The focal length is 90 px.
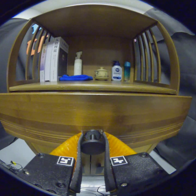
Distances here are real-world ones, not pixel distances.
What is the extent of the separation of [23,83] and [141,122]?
387 millimetres

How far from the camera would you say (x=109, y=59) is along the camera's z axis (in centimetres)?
48.2

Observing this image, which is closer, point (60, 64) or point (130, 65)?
point (60, 64)

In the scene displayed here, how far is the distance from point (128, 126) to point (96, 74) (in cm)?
37.8

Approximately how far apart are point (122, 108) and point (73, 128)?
0.295 ft

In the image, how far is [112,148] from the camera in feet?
0.302

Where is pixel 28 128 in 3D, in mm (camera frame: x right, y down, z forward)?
(-152, 78, 133)

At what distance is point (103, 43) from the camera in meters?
0.451

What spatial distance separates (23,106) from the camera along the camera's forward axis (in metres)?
0.123

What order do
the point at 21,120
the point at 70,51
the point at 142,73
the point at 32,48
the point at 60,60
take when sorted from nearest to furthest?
the point at 21,120 → the point at 32,48 → the point at 60,60 → the point at 142,73 → the point at 70,51

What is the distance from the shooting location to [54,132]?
138mm

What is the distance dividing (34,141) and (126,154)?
19.6cm

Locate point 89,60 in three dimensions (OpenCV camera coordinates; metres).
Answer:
(-0.049, -0.260, 0.480)

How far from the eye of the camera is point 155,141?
16.1 centimetres

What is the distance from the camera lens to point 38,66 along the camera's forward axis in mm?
321

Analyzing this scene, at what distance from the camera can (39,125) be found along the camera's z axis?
0.133 meters

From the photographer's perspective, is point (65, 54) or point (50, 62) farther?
point (65, 54)
